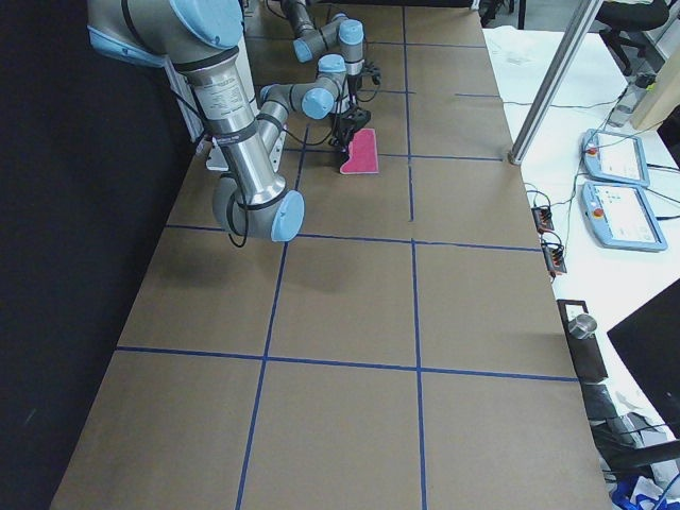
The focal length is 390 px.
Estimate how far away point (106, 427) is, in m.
0.927
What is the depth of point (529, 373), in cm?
100.1
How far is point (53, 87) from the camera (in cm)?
84.2
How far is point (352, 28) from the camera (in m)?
1.219
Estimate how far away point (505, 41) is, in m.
2.142
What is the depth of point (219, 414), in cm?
94.2
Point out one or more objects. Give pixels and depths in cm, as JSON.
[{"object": "silver metal cylinder", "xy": [581, 326], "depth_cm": 108.2}, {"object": "aluminium frame post", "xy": [543, 106], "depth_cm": 123.1}, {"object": "black power strip", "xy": [542, 215], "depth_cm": 137.7}, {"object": "black office chair", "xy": [625, 39], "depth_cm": 341.8}, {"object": "black computer monitor", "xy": [646, 341], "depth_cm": 88.9}]
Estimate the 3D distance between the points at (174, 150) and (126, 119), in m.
0.385
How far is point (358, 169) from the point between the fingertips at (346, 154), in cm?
8.7
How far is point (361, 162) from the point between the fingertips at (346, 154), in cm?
10.6
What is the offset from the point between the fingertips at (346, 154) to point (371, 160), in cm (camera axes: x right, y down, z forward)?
9.2, 0.1, 9.5
